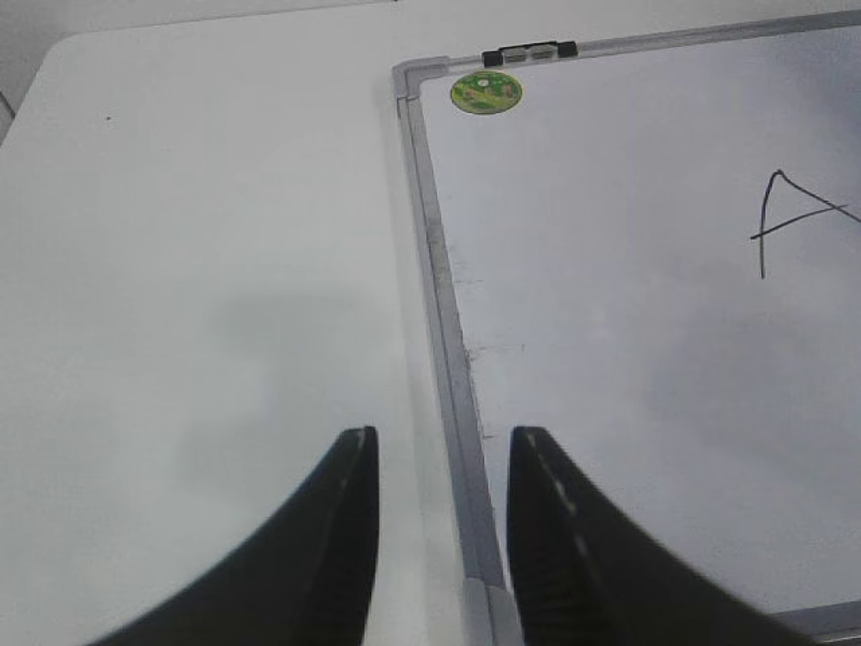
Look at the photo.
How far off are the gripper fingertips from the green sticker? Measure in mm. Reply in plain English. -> From the fingertips, the distance to the green sticker comes to 441 millimetres.
